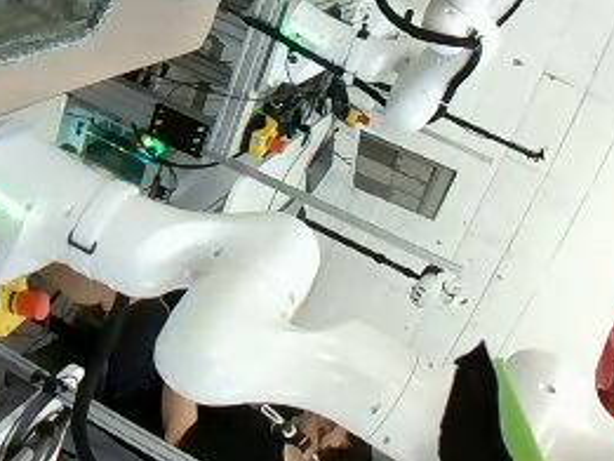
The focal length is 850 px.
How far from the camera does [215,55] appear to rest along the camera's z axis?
6.557 feet

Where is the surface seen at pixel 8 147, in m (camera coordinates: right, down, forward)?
(-0.334, -0.092, 0.915)

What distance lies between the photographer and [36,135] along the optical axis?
0.966 m

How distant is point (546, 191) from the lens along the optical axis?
334.0 cm

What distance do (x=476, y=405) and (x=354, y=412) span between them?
0.744 meters

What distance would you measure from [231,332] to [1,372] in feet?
1.586

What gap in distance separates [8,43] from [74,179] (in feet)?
1.400

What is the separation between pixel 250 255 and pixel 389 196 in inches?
85.77

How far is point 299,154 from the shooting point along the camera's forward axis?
261.2 cm

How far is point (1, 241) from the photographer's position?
0.916 metres

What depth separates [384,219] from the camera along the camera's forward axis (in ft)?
11.322

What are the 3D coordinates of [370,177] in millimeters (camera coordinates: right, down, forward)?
(228, -185, 3033)

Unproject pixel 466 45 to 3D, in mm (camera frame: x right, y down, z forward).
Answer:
(315, -350, 1613)

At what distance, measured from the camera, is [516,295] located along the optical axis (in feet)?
11.439

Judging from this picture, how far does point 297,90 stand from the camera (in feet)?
7.077

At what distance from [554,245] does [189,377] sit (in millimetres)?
2785

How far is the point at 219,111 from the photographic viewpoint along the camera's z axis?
1974mm
